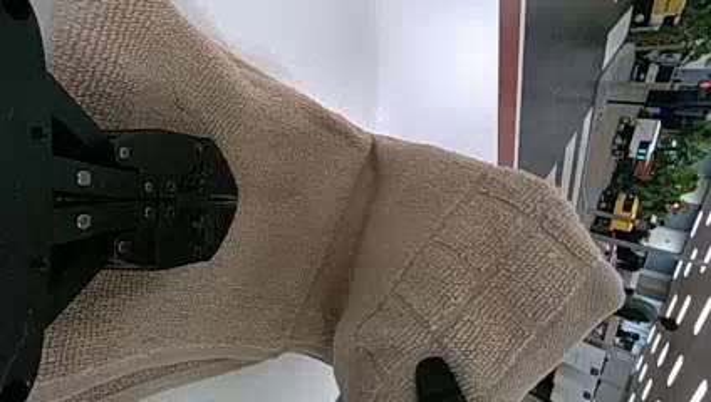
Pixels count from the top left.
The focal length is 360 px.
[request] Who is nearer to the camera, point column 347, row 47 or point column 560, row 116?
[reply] Pretty sure it's point column 347, row 47.
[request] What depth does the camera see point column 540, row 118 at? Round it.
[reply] Estimated at 3.7m.
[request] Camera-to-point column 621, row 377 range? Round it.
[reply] Around 7.9m.
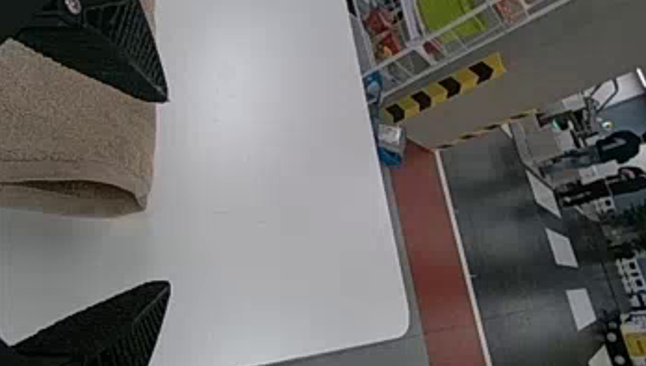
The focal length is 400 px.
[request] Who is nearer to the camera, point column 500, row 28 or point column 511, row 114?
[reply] Pretty sure it's point column 500, row 28.
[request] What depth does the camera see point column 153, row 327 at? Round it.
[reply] Estimated at 0.2m.
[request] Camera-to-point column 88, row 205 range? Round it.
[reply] Around 0.3m.
